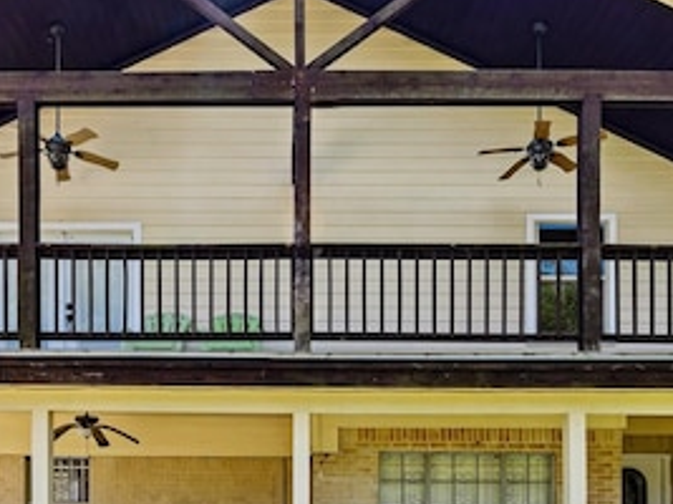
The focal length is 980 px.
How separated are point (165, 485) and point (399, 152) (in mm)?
4752

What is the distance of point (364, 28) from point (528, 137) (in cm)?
329

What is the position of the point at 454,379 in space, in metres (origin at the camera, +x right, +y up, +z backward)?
(1.04, -1.12, -8.62)

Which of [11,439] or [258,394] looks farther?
[11,439]

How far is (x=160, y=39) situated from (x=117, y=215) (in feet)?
6.89

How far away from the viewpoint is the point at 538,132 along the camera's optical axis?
32.6 ft

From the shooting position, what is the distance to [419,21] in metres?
11.1

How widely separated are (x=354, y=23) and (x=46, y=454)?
5.84 metres

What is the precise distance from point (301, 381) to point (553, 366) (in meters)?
2.22

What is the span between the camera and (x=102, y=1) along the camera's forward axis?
32.7 feet

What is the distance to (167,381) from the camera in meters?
8.62

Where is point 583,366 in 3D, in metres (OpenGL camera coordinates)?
(2.16, -1.01, -8.61)

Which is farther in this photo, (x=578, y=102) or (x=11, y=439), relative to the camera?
(x=11, y=439)

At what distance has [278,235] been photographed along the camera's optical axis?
36.5 ft

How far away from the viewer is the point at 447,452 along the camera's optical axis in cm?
1081

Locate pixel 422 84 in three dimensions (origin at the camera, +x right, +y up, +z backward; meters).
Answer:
(0.77, 1.51, -8.87)

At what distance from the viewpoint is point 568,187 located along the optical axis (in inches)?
440

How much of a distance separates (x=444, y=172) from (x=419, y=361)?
3176mm

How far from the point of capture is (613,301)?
10513 mm

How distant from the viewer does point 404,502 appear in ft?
35.2

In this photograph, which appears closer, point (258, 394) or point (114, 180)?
point (258, 394)
